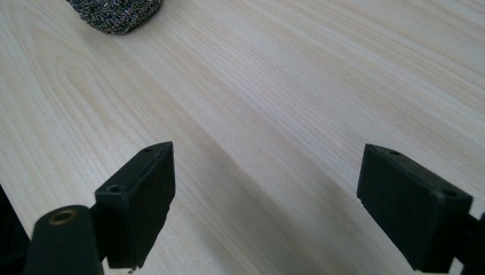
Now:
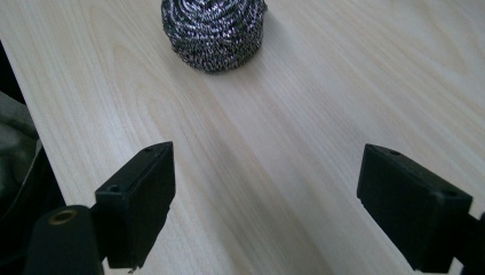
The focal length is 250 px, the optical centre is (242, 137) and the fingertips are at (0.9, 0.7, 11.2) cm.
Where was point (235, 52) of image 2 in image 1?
[129, 2]
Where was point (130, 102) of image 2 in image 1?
[51, 74]
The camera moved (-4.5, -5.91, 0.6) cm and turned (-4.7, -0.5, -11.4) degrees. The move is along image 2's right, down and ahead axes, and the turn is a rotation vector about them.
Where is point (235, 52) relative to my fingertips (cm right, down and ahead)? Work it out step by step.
In image 1: (129, 2)
Lens distortion: small
Corrected for the turn = (129, 2) rotated by (4.7, 0.5, 11.4) degrees = (158, -46)
Parallax in y = -46 - 52 = -98 px
Pixels from centre = -46 - 137 = -183 px
Depth = (focal length × move down - pixels from centre × move ahead) / parallax = (250 × (-5.91) - (-183) × 0.6) / (-98) = (-1477.5 - (-109.8)) / (-98) = -1367.7 / (-98) = 14.0 cm
Right of the camera = (x - centre x) × depth / focal length = (235 - 242) × 14.0 / 250 = -0.4 cm
Down from the camera = (y - centre y) × depth / focal length = (52 - 137) × 14.0 / 250 = -4.8 cm
Offset = (right, down, depth) - fingertips = (-0.4, -4.8, 14.0) - (0.9, 0.7, 11.2) = (-1.3, -5.5, 2.8) cm
Between the fingers? no
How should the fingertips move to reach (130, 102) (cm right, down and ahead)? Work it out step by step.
In image 1: (51, 74)
Lens distortion: small
Corrected for the turn = (51, 74) rotated by (4.7, 0.5, 11.4) degrees = (67, 15)
Parallax in y = 15 - 102 = -87 px
Pixels from centre = 15 - 137 = -122 px
Depth = (focal length × move down - pixels from centre × move ahead) / parallax = (250 × (-5.91) - (-122) × 0.6) / (-87) = (-1477.5 - (-73.2)) / (-87) = -1404.3 / (-87) = 16.1 cm
Right of the camera = (x - centre x) × depth / focal length = (130 - 242) × 16.1 / 250 = -7.2 cm
Down from the camera = (y - centre y) × depth / focal length = (102 - 137) × 16.1 / 250 = -2.3 cm
Offset = (right, down, depth) - fingertips = (-7.2, -2.3, 16.1) - (0.9, 0.7, 11.2) = (-8.1, -3.0, 4.9) cm
Between the fingers? no
